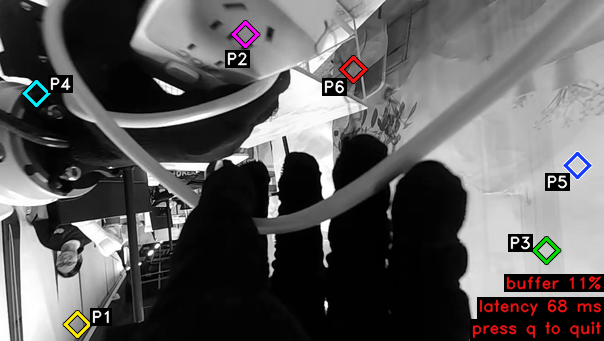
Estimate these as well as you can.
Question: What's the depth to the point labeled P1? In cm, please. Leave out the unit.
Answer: 338.9

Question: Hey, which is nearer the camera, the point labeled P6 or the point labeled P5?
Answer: point labeled P5

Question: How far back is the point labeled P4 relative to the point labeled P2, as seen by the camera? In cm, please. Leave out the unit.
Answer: 6.5

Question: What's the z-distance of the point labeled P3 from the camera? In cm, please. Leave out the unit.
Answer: 40.7

